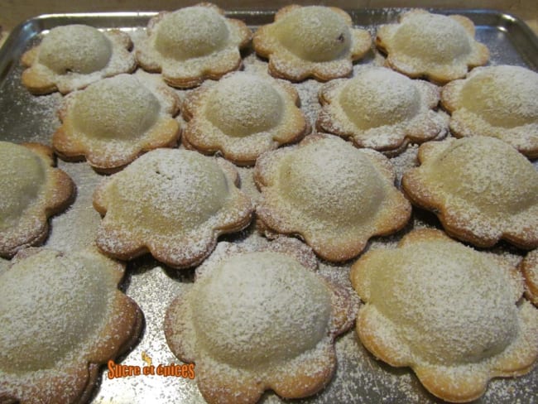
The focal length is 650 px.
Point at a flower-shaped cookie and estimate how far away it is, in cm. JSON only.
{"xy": [170, 207], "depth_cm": 32.5}
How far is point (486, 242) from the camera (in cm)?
32.8
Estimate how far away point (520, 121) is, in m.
0.371
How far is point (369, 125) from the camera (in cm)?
37.5
